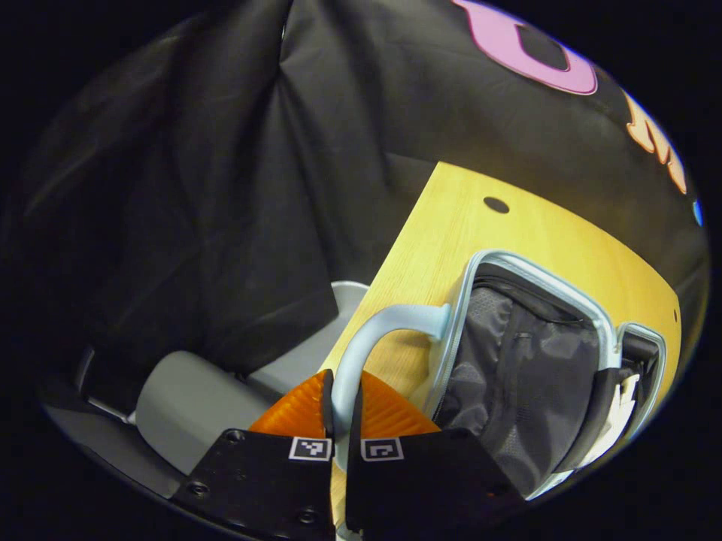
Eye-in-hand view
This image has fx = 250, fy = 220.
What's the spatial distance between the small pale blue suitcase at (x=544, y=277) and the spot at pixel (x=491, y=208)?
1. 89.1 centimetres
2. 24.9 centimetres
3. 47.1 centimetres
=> 2.
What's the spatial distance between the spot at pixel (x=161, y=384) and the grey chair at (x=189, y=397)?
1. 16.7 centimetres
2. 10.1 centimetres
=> 2.
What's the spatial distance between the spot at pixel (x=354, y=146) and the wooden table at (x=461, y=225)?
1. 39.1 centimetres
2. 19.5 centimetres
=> 1.
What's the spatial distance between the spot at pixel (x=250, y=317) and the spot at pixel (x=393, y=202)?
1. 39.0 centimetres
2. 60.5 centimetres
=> 2.
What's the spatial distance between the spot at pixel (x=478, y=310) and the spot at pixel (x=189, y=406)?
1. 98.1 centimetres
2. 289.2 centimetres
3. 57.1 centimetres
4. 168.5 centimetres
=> 3.
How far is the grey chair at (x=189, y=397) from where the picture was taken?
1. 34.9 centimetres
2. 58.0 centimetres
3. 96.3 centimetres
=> 1.
